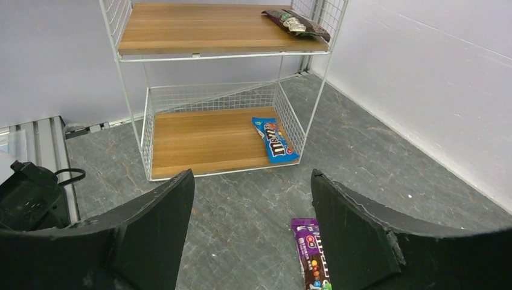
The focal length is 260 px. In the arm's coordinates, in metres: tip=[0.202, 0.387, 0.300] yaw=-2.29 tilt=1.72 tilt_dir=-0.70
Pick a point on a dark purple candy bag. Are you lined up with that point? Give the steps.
Dark purple candy bag: at (304, 226)
Where the gripper would land if lowered vertically: below the image
Error right in the image ≈ 0.110 m
Error up in the image ≈ 0.128 m
Image right, in the arm's axes = (cos(yaw), sin(yaw)) = (cos(-2.29), sin(-2.29)) = (-0.659, -0.752)
Image up, in the arm's axes = (-sin(yaw), cos(yaw)) = (0.752, -0.659)
Move = error right × image right + error up × image up = 0.110 × (-0.659, -0.752) + 0.128 × (0.752, -0.659) = (0.024, -0.167) m
Goal = tip + move = (0.202, 0.387) + (0.024, -0.167) = (0.226, 0.220) m
Length of the move = √(0.024² + (-0.167)²) = 0.169 m
Lined up (within 0.02 m)? 0.169 ≥ 0.02, so no
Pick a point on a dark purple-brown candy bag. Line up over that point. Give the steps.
Dark purple-brown candy bag: at (294, 23)
Where the gripper would land if lowered vertically: below the image
Error right in the image ≈ 0.060 m
Error up in the image ≈ 0.302 m
Image right, in the arm's axes = (cos(yaw), sin(yaw)) = (cos(-2.29), sin(-2.29)) = (-0.659, -0.752)
Image up, in the arm's axes = (-sin(yaw), cos(yaw)) = (0.752, -0.659)
Move = error right × image right + error up × image up = 0.060 × (-0.659, -0.752) + 0.302 × (0.752, -0.659) = (0.188, -0.244) m
Goal = tip + move = (0.202, 0.387) + (0.188, -0.244) = (0.390, 0.143) m
Length of the move = √(0.188² + (-0.244)²) = 0.308 m
Lined up before moving (within 0.02 m)? 0.308 ≥ 0.02, so no
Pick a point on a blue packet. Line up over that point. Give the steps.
Blue packet: at (279, 153)
Where the gripper would land if lowered vertically: below the image
Error right in the image ≈ 0.076 m
Error up in the image ≈ 0.275 m
Image right, in the arm's axes = (cos(yaw), sin(yaw)) = (cos(-2.29), sin(-2.29)) = (-0.659, -0.752)
Image up, in the arm's axes = (-sin(yaw), cos(yaw)) = (0.752, -0.659)
Move = error right × image right + error up × image up = 0.076 × (-0.659, -0.752) + 0.275 × (0.752, -0.659) = (0.157, -0.238) m
Goal = tip + move = (0.202, 0.387) + (0.157, -0.238) = (0.359, 0.149) m
Length of the move = √(0.157² + (-0.238)²) = 0.285 m
Lined up before moving (within 0.02 m)? 0.285 ≥ 0.02, so no
